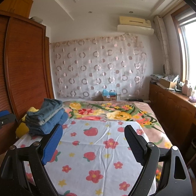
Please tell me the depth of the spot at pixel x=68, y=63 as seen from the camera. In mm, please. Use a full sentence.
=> Seen from the camera, the spot at pixel x=68, y=63 lies at a depth of 2049 millimeters.
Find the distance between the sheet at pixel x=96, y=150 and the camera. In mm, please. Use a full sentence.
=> The sheet at pixel x=96, y=150 appears at a camera distance of 351 millimeters.
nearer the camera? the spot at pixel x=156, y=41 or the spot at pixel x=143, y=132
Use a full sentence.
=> Weighing the spot at pixel x=156, y=41 against the spot at pixel x=143, y=132 for camera distance, the nearer is the spot at pixel x=143, y=132.
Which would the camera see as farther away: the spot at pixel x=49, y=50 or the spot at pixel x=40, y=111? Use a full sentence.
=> When the spot at pixel x=49, y=50 and the spot at pixel x=40, y=111 are compared by camera distance, the farther is the spot at pixel x=49, y=50.
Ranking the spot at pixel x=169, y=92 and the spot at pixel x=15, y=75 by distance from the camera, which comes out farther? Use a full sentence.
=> As for the spot at pixel x=169, y=92 and the spot at pixel x=15, y=75, the farther away is the spot at pixel x=169, y=92.
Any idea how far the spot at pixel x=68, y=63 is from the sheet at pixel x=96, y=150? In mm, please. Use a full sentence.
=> The distance from the spot at pixel x=68, y=63 to the sheet at pixel x=96, y=150 is 2122 millimeters.
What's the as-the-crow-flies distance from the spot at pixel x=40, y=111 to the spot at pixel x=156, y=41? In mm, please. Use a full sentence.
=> The segment joining the spot at pixel x=40, y=111 and the spot at pixel x=156, y=41 has a length of 2592 millimeters.
